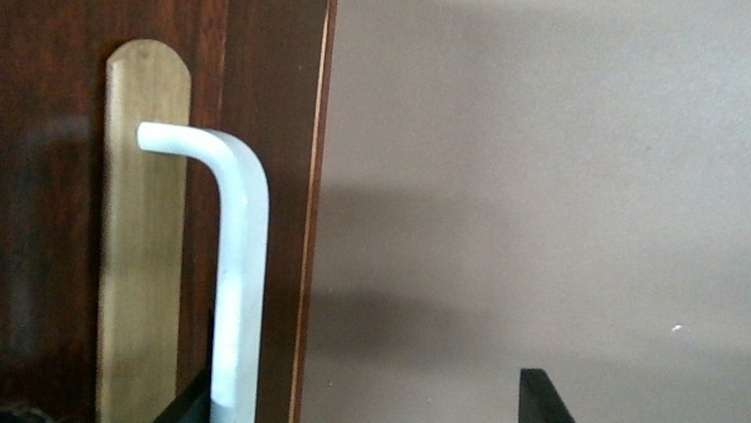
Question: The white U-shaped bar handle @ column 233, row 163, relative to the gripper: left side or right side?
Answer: Left, that's it.

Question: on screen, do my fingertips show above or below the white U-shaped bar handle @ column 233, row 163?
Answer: In the photo, the fingertips are below the white U-shaped bar handle @ column 233, row 163.

